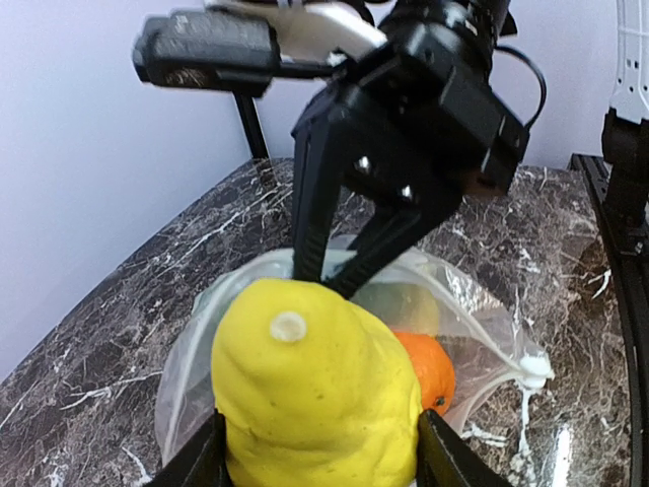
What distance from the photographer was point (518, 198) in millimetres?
447

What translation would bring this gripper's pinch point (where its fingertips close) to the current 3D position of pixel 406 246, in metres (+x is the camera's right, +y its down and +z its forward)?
(0.034, -0.054, 0.046)

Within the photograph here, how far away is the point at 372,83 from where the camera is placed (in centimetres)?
11.3

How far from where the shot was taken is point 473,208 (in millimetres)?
452

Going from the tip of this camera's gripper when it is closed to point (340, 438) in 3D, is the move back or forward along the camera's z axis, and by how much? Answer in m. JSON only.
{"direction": "back", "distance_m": 0.025}

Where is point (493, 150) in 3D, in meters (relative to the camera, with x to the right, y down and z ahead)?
(0.062, -0.033, 0.108)

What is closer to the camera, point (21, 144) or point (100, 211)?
point (21, 144)

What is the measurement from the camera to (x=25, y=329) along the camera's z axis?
410 mm

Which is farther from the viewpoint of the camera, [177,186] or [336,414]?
[177,186]

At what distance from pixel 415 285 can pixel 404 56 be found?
9.7 centimetres

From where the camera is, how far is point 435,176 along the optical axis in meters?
0.130

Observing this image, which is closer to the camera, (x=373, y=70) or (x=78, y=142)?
(x=373, y=70)

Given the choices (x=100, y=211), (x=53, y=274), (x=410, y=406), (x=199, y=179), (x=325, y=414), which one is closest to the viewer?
(x=325, y=414)

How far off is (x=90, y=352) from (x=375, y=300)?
399 mm

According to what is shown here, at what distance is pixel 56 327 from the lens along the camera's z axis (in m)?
0.429

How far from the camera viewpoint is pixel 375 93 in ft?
0.385

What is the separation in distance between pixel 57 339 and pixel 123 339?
14.4 centimetres

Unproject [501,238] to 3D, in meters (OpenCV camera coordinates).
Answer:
(0.228, -0.007, 0.387)

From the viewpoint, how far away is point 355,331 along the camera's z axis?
2.75 inches

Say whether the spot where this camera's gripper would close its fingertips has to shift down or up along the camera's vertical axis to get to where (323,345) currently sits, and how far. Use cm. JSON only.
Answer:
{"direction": "up", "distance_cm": 3.5}

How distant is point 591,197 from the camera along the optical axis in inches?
16.04

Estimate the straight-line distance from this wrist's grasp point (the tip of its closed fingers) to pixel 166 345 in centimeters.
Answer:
32.5

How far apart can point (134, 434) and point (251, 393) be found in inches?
11.89

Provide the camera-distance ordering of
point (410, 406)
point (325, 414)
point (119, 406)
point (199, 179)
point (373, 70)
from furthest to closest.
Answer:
point (199, 179) → point (119, 406) → point (373, 70) → point (410, 406) → point (325, 414)

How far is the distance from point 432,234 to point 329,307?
1.265 ft

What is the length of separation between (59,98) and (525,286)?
0.703 metres

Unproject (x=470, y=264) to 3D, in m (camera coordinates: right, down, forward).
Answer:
(0.173, 0.022, 0.365)
